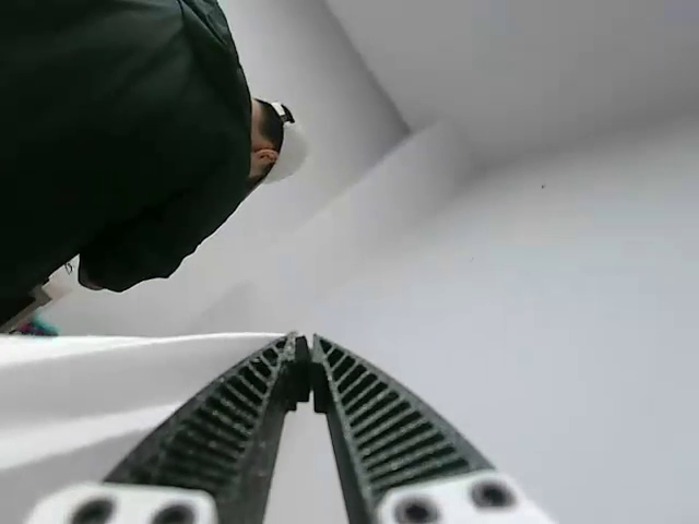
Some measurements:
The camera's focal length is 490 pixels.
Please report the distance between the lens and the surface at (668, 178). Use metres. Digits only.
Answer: 0.867
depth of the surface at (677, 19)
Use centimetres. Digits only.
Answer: 89.8
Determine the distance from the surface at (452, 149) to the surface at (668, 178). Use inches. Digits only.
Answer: 31.1
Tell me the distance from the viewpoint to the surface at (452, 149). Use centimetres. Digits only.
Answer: 159.8
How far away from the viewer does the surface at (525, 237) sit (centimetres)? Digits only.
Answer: 100.3
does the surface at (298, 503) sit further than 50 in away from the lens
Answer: no
